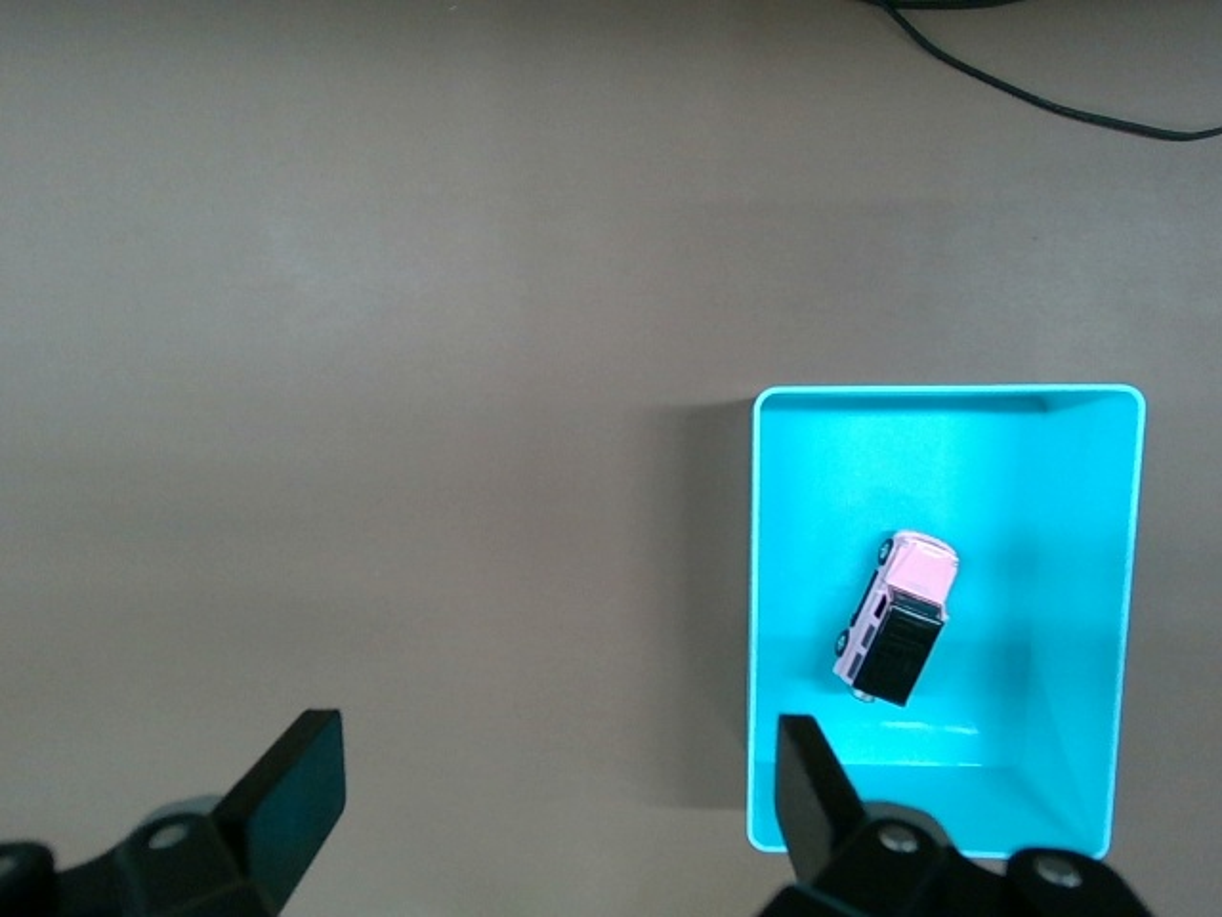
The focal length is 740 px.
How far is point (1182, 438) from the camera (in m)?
0.548
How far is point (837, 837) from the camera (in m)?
0.112
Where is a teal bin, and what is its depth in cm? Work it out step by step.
Pixel: (1020, 476)
Endpoints: (941, 819), (949, 386)
Size in pixels = √((949 - 941)² + (819 - 386)²) = 433 px
Actual size ≈ 32.2 cm
Distance from the camera = focal length × actual size / size in pixels = 740 × 32.2 / 433 = 55.0 cm
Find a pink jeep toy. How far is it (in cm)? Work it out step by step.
Pixel: (884, 644)
Endpoints: (861, 698), (934, 539)
Size in pixels = √((934 - 861)² + (698 - 539)²) = 175 px
Actual size ≈ 12.9 cm
Distance from the camera = focal length × actual size / size in pixels = 740 × 12.9 / 175 = 54.5 cm
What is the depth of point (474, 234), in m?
0.567
